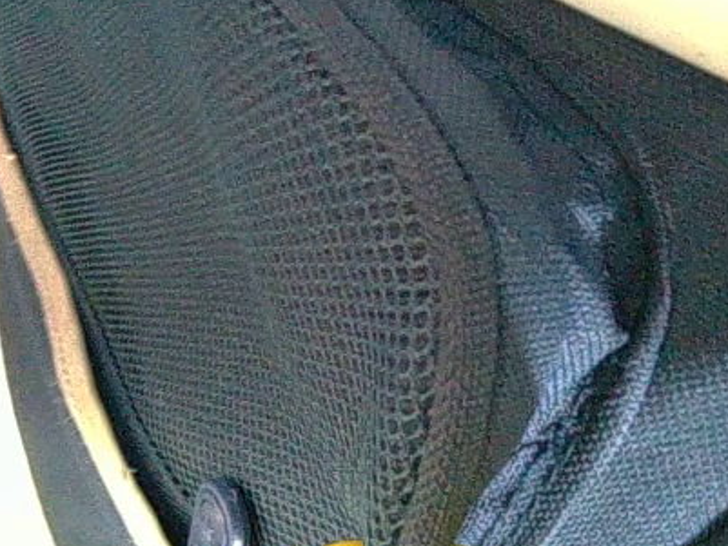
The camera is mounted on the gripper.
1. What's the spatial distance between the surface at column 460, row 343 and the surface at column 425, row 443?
1.1 cm.
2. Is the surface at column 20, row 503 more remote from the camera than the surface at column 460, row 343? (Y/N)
Y.
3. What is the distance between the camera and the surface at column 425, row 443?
7.6 cm.
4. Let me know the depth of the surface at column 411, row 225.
8.2 cm.
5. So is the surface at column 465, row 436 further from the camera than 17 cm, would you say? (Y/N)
N.
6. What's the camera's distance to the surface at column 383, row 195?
8.5 cm.
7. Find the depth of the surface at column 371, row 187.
8.7 cm.
